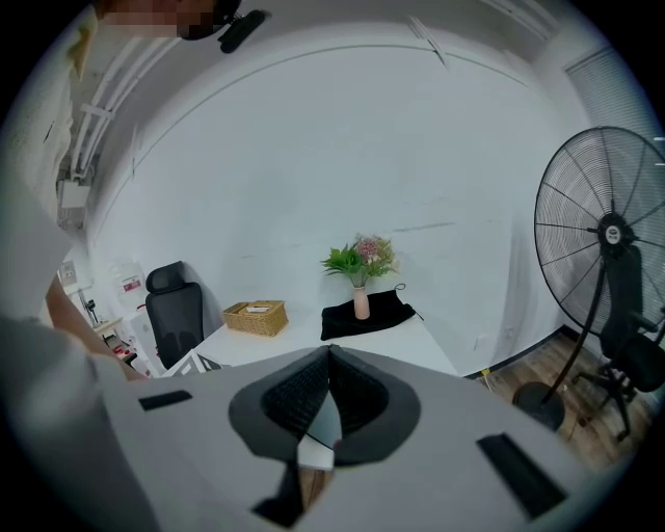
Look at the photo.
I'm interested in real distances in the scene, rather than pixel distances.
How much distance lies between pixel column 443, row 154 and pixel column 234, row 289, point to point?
Approximately 118 centimeters.
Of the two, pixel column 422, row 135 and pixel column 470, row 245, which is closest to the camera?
It looks like pixel column 422, row 135 is nearer.
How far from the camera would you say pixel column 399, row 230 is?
60 centimeters from the camera.
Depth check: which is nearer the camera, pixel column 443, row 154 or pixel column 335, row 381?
That would be pixel column 335, row 381.
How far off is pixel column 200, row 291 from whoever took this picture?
It's 73 centimeters away.
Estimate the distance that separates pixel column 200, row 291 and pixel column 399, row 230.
Around 107 centimeters.
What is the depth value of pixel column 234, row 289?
Somewhere near 74 centimeters.
